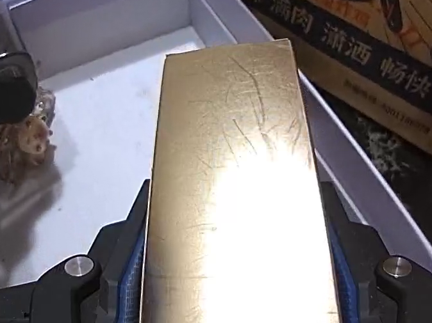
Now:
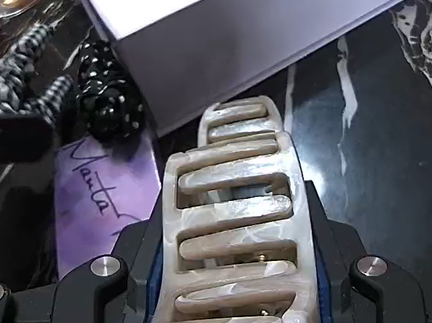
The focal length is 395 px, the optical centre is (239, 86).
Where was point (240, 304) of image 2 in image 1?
moved
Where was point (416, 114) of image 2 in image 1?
out of view
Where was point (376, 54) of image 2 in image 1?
out of view
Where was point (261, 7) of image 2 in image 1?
out of view
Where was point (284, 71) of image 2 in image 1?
out of view
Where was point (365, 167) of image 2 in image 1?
out of view
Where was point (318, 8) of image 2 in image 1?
out of view
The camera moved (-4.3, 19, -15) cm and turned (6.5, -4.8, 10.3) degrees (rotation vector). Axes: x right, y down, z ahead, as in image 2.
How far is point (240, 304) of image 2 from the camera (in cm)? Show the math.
In image 1: it moved, so can't triangulate
Depth ≈ 6.9 cm
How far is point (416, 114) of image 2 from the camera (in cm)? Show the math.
In image 1: out of view, so can't triangulate
Depth ≈ 17.1 cm
